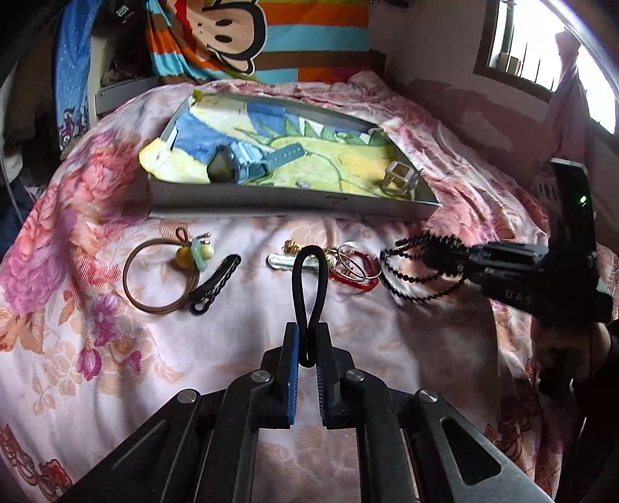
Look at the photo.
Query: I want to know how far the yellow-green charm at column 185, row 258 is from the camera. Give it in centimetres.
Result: Close to 15.5 centimetres.
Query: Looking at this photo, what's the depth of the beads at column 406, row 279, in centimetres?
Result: It's 21.8 centimetres away.
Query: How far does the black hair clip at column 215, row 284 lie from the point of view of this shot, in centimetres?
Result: Around 15.7 centimetres.
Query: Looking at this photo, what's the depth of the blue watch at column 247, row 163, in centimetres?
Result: 18.1 centimetres from the camera.
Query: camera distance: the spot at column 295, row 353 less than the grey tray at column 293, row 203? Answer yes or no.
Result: Yes
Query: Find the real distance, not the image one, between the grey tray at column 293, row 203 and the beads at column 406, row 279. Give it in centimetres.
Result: I get 13.2 centimetres.
